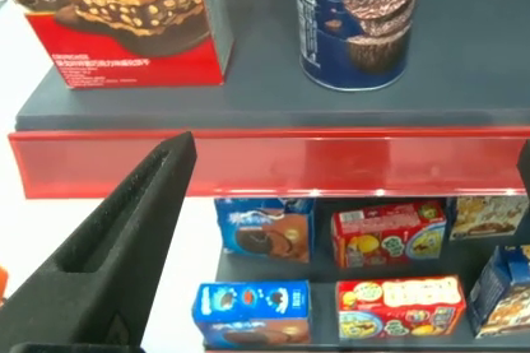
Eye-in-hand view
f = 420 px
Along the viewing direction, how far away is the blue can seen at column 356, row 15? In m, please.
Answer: I'd say 0.205 metres.
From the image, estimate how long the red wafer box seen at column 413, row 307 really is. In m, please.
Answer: Around 0.144 metres long.
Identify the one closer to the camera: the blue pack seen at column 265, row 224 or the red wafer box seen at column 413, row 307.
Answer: That would be the red wafer box.
